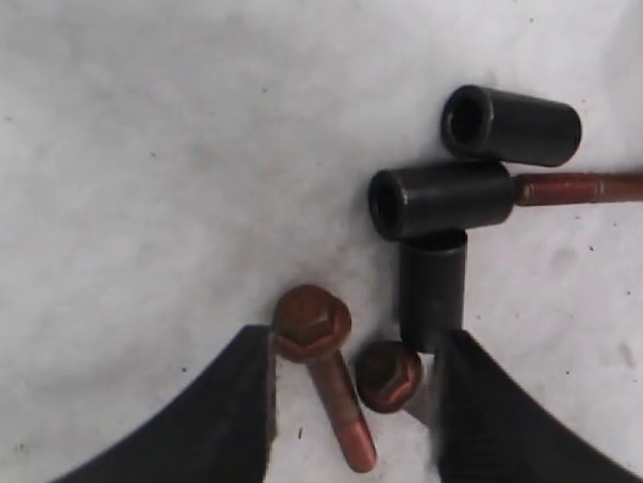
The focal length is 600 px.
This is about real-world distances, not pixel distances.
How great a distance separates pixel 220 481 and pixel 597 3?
154 mm

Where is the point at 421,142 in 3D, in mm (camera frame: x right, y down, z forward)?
(26, -26, 154)

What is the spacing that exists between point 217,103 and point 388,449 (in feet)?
0.43

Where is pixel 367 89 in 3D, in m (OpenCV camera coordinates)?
(0.011, -0.036, 0.141)

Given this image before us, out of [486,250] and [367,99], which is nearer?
[367,99]

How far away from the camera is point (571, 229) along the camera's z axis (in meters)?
0.20

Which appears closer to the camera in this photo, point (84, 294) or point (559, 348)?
point (84, 294)

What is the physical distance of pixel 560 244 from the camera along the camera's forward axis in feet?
0.65

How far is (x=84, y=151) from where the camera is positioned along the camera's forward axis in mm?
120

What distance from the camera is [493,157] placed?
0.487 ft

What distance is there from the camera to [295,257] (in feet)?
0.50

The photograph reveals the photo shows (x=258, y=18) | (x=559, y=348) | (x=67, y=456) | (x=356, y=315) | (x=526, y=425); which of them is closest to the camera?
(x=526, y=425)

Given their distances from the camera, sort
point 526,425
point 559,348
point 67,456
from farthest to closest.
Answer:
point 559,348 > point 67,456 > point 526,425

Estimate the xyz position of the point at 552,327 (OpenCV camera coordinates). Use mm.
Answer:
(83, 31, 215)

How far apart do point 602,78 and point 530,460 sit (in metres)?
0.14

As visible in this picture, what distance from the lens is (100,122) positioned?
0.388 feet

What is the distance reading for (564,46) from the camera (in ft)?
0.53

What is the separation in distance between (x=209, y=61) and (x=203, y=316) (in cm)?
6.0

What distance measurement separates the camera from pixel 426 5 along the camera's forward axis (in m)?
0.14

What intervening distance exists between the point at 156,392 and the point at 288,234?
50 mm

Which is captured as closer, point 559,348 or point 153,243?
point 153,243

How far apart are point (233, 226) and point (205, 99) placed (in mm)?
30

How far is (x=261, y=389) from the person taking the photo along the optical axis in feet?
0.34
